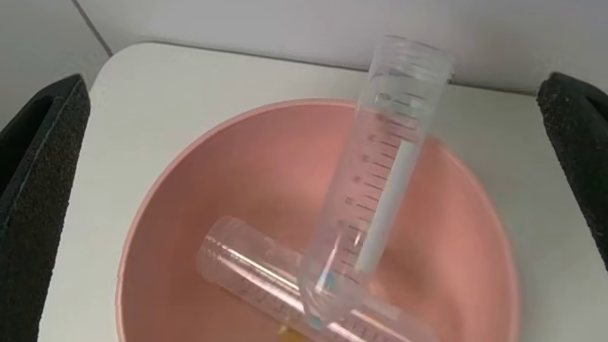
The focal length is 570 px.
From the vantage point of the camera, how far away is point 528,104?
0.322 m

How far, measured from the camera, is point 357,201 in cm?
25.1

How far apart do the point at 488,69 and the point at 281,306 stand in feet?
0.547

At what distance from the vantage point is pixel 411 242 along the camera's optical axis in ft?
0.887

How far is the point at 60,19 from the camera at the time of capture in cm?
36.7

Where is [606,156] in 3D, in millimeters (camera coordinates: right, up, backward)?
(52, 3, -101)

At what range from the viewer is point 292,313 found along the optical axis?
264 millimetres

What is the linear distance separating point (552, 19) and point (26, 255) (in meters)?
0.252

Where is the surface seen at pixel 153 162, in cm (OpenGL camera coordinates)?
(-9.0, 0.5, -33.7)

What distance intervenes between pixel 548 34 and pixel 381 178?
4.47 inches

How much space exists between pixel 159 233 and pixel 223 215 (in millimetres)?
37

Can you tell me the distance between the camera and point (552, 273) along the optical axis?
287 mm

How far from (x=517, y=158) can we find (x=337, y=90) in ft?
0.345

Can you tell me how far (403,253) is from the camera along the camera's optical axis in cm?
27.4

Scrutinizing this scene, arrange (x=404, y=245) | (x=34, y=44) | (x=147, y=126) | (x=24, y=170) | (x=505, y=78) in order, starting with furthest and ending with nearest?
(x=34, y=44) > (x=147, y=126) > (x=505, y=78) > (x=404, y=245) > (x=24, y=170)

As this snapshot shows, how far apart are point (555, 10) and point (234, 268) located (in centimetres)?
18.7

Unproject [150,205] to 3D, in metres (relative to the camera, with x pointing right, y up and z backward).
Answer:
(-0.065, -0.014, -0.239)

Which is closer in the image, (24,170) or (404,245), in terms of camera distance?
(24,170)

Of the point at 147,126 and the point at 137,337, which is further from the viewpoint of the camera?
the point at 147,126

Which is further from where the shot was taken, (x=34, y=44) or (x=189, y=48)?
(x=34, y=44)

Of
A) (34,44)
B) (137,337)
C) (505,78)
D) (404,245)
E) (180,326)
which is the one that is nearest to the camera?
(137,337)

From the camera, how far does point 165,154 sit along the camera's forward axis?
1.108ft

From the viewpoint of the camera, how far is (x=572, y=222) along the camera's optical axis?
29.5 cm
